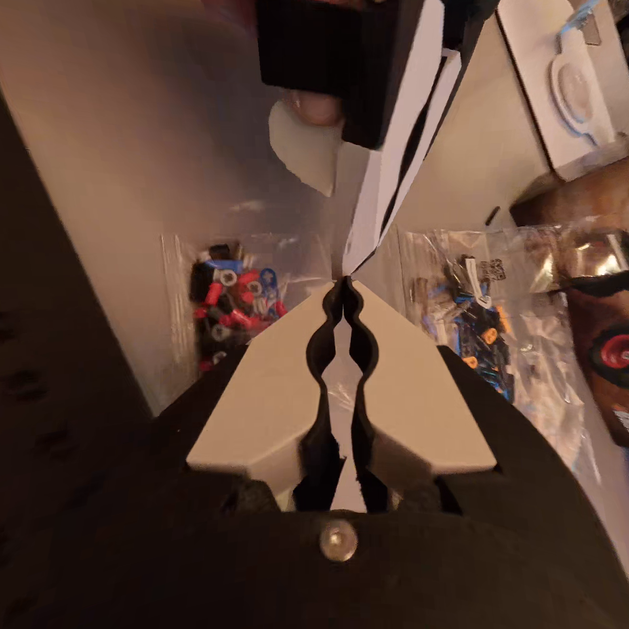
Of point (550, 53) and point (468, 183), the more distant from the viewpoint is point (550, 53).
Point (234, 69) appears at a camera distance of 17.8 cm.
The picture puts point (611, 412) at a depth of 28.2 cm.
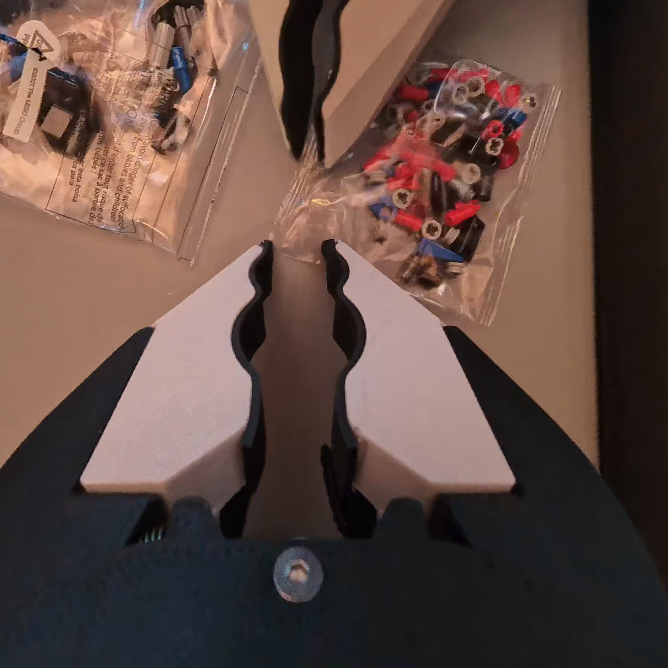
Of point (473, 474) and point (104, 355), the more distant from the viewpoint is point (104, 355).
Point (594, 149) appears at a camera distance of 16.4 cm.
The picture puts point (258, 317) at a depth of 10.5 cm.
